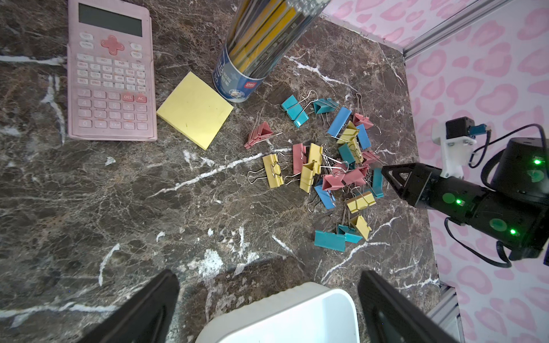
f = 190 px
Were the wrist camera rolled upside down about its lens axis, would the yellow clip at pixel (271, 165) show up to the left or right of the pink calculator? -> left
Suppose the yellow clip gets carried past the pink calculator to its far side. Would it go left or right across the image? -> left
If someone viewed this photo upside down, would the pink calculator look lower than the yellow clip to them? -> yes
If the items were listed from top to bottom as they appear in the image, would the pink calculator come after the yellow clip? -> no
